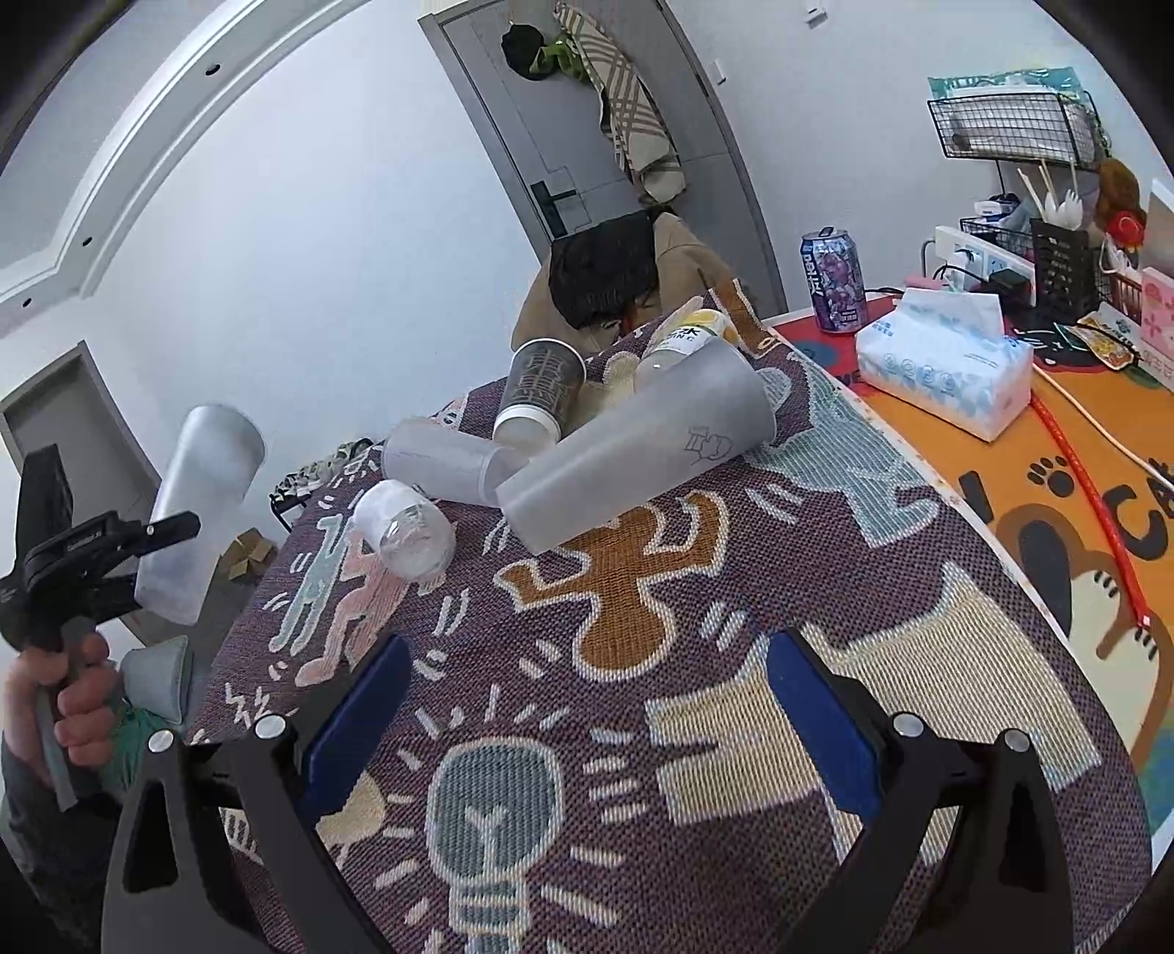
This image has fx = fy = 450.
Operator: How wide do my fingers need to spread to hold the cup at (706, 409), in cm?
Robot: Approximately 6.6 centimeters.
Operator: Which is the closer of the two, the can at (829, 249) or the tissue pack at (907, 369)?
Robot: The tissue pack.
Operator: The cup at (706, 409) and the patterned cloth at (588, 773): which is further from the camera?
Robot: The cup.
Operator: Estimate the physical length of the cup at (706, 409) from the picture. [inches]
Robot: Approximately 7.5 inches.
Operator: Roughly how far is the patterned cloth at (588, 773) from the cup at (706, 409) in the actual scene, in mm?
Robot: Approximately 222 millimeters.
